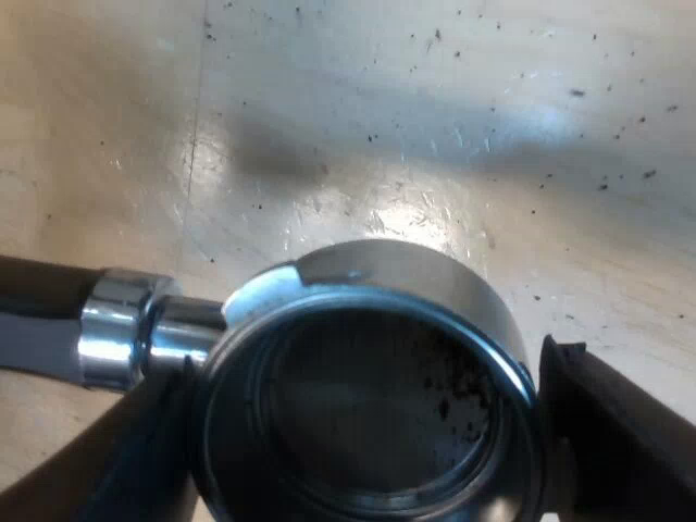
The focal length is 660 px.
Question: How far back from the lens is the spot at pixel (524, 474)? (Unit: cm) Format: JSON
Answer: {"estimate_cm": 11.1}

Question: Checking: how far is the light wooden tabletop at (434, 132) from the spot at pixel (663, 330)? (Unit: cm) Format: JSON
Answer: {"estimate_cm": 10.6}

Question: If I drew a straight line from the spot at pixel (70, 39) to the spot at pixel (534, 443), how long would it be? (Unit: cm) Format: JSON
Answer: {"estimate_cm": 27.4}

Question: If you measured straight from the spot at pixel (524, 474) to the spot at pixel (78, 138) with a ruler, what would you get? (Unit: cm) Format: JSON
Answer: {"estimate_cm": 26.3}

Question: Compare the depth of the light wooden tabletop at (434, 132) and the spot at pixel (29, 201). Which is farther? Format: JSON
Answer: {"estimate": "spot at pixel (29, 201)"}

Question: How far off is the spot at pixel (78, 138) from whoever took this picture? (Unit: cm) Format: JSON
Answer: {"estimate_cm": 30.3}

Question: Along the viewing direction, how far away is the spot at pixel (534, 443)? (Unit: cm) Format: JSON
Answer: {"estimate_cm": 10.5}

